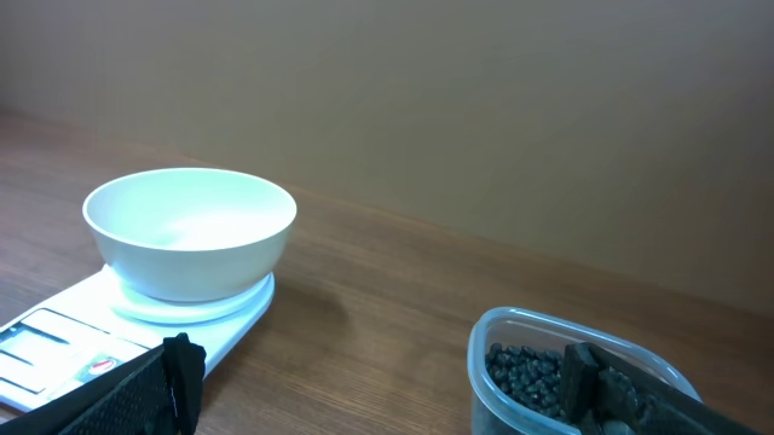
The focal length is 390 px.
The approach depth from the fingertips to the white scale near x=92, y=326 is about 6.4 in.
The fingertips would come level with the white bowl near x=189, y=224 after a forward move of 11.4 in.
To bring the tool in line with the white bowl, nudge it left.
The lateral shift required before the jaws line up with the white scale is 8.9 in to the left.
